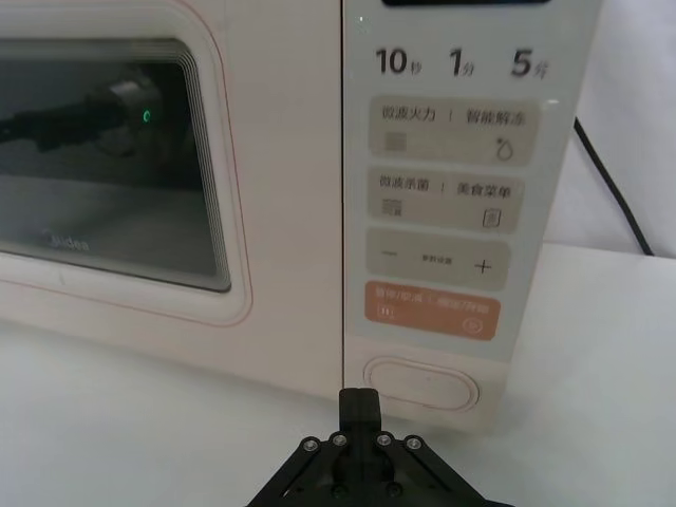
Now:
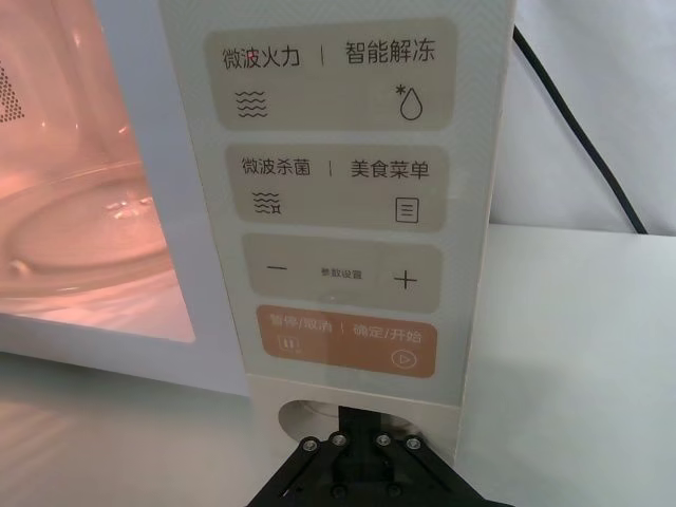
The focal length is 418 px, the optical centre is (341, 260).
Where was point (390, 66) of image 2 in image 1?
[494, 126]
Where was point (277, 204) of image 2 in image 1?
[399, 208]
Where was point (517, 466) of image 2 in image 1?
[540, 428]
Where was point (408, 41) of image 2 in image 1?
[508, 113]
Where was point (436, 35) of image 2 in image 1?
[526, 111]
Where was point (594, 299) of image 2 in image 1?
[605, 307]
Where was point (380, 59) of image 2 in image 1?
[489, 121]
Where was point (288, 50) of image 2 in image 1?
[428, 110]
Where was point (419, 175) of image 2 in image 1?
[504, 196]
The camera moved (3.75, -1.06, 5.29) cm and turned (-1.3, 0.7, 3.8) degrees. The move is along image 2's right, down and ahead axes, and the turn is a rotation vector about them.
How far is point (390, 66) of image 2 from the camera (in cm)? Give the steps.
In image 1: (494, 126)
Lens distortion: small
Without the rotation = (494, 126) rotated by (1.3, -0.7, -3.8) degrees = (480, 106)
Disparity in x = 480 - 390 = 90 px
Pixels from centre = 480 - 341 = 139 px
Depth = (focal length · move right - pixels from centre · move ahead) / disparity = (418 · 3.75 - 139 · 5.29) / 90 = (1567.5 - 735.31) / 90 = 832.19 / 90 = 9.2 cm
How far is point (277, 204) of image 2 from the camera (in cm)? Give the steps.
In image 1: (399, 208)
Lens distortion: small
Without the rotation = (399, 208) rotated by (1.3, -0.7, -3.8) degrees = (390, 195)
Disparity in x = 390 - 277 = 113 px
Pixels from centre = 390 - 341 = 49 px
Depth = (focal length · move right - pixels from centre · move ahead) / disparity = (418 · 3.75 - 49 · 5.29) / 113 = (1567.5 - 259.21) / 113 = 1308.29 / 113 = 11.6 cm
